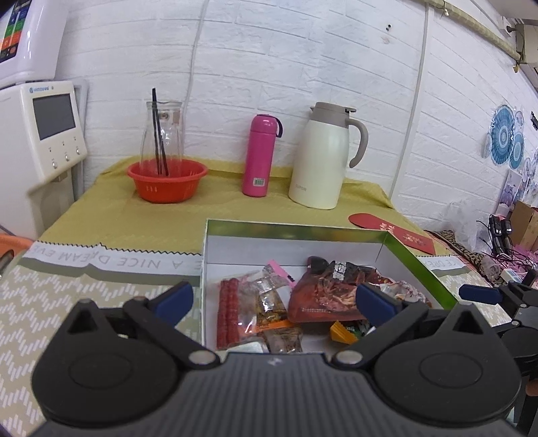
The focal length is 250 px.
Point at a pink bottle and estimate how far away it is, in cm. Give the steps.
Position in the image: (260, 155)
Endpoints: (254, 197), (269, 115)
Apparent span = √((269 − 254)² + (197 − 115)²) = 83 px
Actual span ≈ 20.4 cm
Depth = focal length × actual span ÷ apparent span = 250 × 20.4 ÷ 83 = 61.4 cm
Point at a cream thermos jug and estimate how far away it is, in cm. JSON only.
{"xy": [322, 156], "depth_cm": 57.4}
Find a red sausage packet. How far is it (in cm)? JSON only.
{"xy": [226, 310], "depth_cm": 22.3}
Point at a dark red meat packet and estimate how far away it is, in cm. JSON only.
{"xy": [322, 296], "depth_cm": 25.4}
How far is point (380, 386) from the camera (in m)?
0.047
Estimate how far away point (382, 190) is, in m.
0.783
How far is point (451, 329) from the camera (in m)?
0.063
